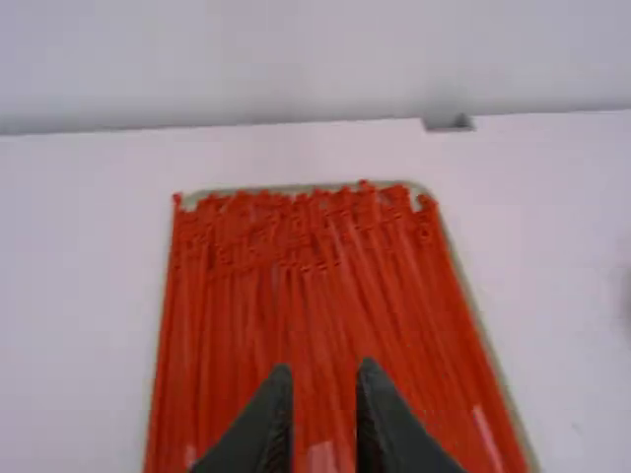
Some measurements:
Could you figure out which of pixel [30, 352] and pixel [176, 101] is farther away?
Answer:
pixel [176, 101]
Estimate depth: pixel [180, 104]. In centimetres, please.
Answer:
46.3
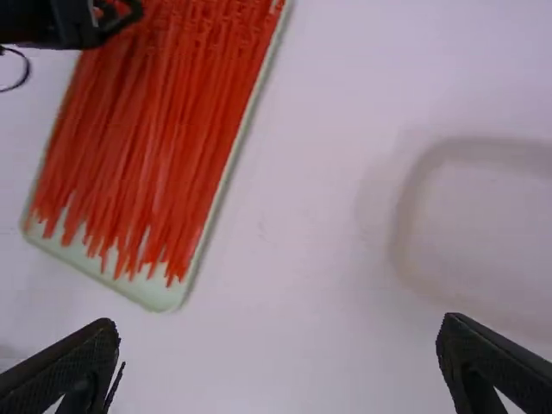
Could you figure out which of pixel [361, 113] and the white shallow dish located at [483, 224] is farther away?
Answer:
pixel [361, 113]
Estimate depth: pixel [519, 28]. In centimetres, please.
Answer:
27.9
